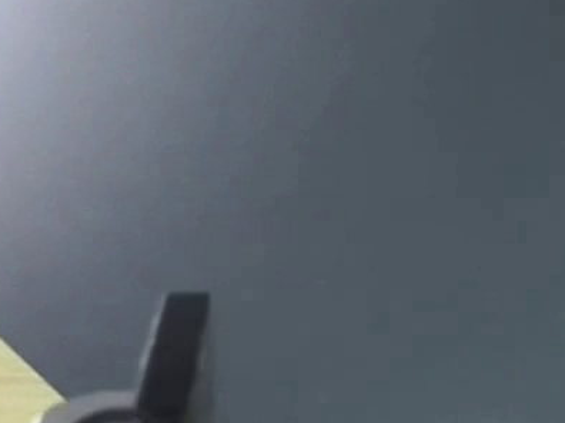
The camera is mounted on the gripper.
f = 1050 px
Operator: If I'm looking through this camera, how far away is the spot at pixel 271,194? Give it in inches. Tell me briefly.
Robot: Depth: 20.3 in.
Operator: Please report the distance between the lens and the spot at pixel 480,47. Give it in inches. Tell me briefly.
Robot: 19.1 in, roughly.
Operator: Estimate how far from the lens the spot at pixel 308,153 is. Give it in inches. Tell me briefly.
Robot: Roughly 20.0 in.
Operator: Depth estimate for the spot at pixel 347,83, please. Give it in inches. Tell me briefly.
Robot: Close to 19.2 in.
Operator: Is the spot at pixel 326,83 nearer the camera than the spot at pixel 438,345, or is it the reverse? Tell me briefly.
Robot: Going with the spot at pixel 326,83.
Operator: How far does the spot at pixel 454,24 lie from the point of view of this shot? Give it in inches. Tell me briefly.
Robot: Looks like 18.8 in.
